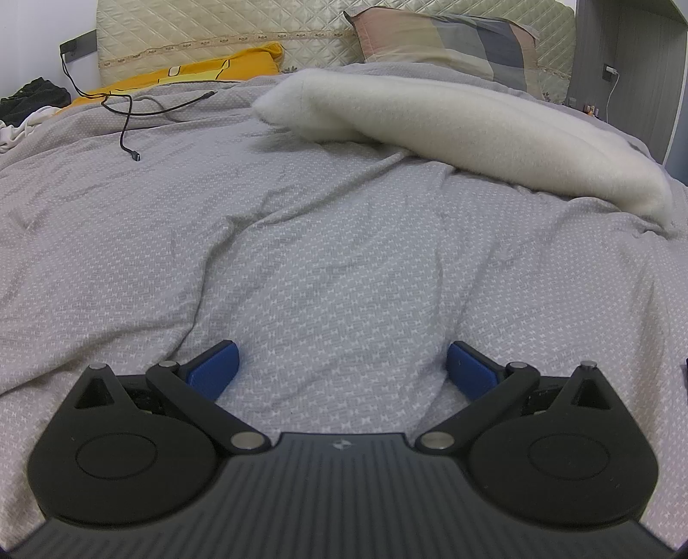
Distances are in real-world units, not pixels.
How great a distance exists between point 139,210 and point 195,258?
4.27 inches

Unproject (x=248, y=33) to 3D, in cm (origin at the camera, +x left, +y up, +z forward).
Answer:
(29.2, 71.6, 74.8)

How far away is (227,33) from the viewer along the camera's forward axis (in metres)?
0.73

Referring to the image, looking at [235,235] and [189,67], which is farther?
[189,67]

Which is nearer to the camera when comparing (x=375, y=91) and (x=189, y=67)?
(x=375, y=91)

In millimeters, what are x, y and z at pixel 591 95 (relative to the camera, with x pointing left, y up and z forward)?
(-1244, 887, 1082)

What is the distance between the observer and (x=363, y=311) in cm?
15.8

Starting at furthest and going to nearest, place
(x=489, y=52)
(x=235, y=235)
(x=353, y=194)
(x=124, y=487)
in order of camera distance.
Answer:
(x=489, y=52), (x=353, y=194), (x=235, y=235), (x=124, y=487)

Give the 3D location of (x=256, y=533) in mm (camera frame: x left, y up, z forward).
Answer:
(14, -41, 36)

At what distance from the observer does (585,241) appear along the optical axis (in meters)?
0.20

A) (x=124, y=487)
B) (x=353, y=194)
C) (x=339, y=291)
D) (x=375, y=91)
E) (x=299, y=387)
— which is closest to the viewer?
(x=124, y=487)

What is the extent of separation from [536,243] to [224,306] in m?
0.21

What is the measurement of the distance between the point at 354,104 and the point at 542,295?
243mm

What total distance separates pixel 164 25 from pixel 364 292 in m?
1.06

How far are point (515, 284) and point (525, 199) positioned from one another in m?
0.12

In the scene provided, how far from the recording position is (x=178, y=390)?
7.8 centimetres

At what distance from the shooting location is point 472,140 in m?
0.28

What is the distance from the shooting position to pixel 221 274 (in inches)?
7.18

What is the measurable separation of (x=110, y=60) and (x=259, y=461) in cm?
117.9

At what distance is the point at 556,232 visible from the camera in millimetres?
211

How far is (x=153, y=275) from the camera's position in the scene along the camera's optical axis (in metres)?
0.17

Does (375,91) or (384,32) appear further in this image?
(384,32)

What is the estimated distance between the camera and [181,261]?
185mm
